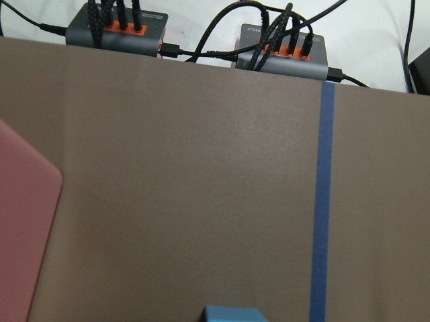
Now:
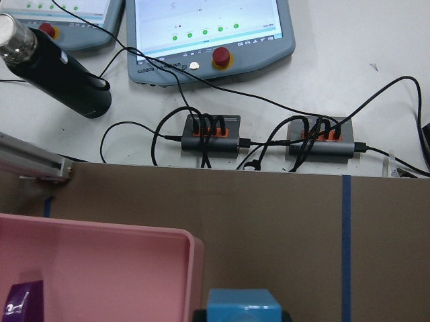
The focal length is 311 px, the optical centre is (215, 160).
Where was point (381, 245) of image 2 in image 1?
[379, 194]
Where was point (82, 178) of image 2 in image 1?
out of view
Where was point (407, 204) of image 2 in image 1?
[417, 132]
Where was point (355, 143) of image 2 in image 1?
[328, 68]
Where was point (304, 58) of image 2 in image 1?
out of view
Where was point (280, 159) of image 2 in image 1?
hidden
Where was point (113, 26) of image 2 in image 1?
out of view
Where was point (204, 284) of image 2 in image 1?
[52, 252]
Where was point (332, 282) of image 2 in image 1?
[295, 255]
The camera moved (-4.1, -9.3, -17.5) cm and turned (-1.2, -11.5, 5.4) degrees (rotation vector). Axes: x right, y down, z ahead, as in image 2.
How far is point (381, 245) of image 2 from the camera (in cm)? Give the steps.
In image 1: (379, 194)
Lens distortion: small
Corrected for the turn = (379, 194) rotated by (1.2, 11.5, -5.4) degrees = (472, 171)
Shift in x = 472 - 381 = 91 px
Pixels from centre = 472 - 215 = 257 px
Depth = (focal length · move right - pixels from centre · move ahead) / shift = (311 · (-4.1) - 257 · (-17.5)) / 91 = (-1275.1 - (-4497.5)) / 91 = 3222.4 / 91 = 35.4 cm
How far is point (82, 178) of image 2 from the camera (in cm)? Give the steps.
In image 1: out of view, so can't triangulate
Depth by eye ≈ 43.6 cm
